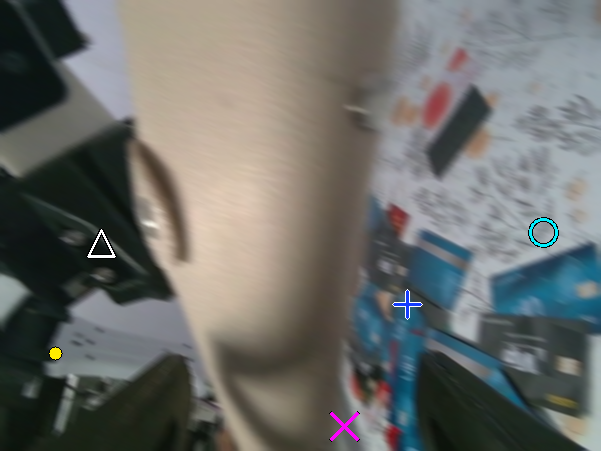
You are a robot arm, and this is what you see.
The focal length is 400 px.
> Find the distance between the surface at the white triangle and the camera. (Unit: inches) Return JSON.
{"value_in": 6.7}
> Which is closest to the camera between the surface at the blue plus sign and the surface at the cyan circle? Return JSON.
{"value": "surface at the cyan circle"}
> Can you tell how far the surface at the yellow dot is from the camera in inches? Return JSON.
{"value_in": 18.7}
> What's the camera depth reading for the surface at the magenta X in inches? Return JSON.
{"value_in": 18.6}
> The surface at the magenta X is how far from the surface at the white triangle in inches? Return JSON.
{"value_in": 15.9}
